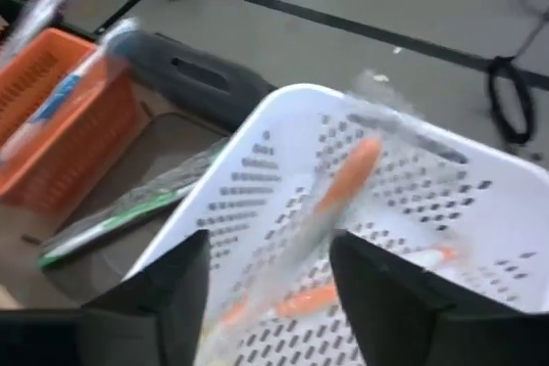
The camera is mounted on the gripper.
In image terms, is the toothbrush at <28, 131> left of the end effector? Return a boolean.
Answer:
true
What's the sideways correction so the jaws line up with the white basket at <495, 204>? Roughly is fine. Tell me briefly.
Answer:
Maybe 115 millimeters right.
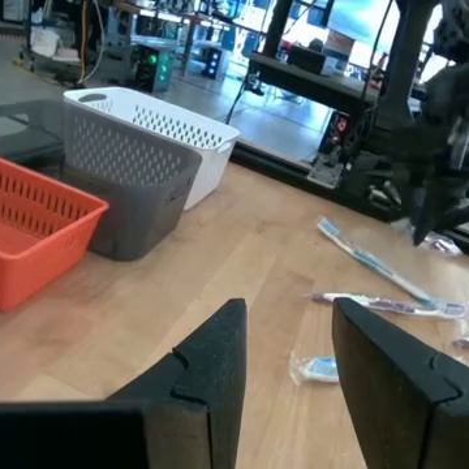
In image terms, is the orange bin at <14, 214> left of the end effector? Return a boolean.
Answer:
true
